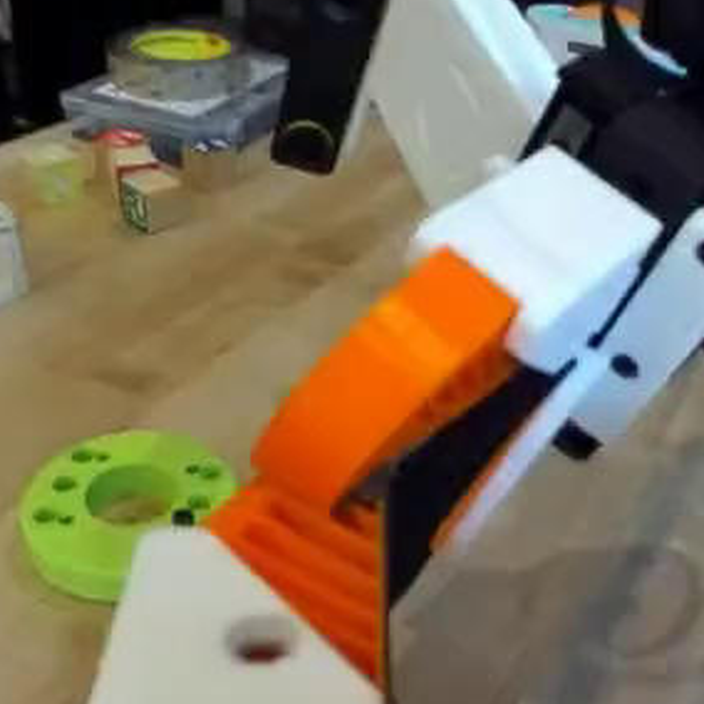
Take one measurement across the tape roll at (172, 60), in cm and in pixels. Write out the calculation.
Real size: about 10.9 cm
Edges: (109, 68), (247, 58)
Size in pixels = sqrt((247 - 109)^2 + (68 - 58)^2) = 138 px
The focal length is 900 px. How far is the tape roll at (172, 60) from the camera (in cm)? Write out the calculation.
Distance = focal length * real size / size in pixels = 900 * 10.9 / 138 = 71.1 cm
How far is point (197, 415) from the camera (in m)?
0.45
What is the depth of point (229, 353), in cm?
49.8
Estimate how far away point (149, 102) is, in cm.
69.7
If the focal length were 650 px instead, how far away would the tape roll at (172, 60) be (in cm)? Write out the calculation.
Distance = focal length * real size / size in pixels = 650 * 10.9 / 138 = 51.3 cm
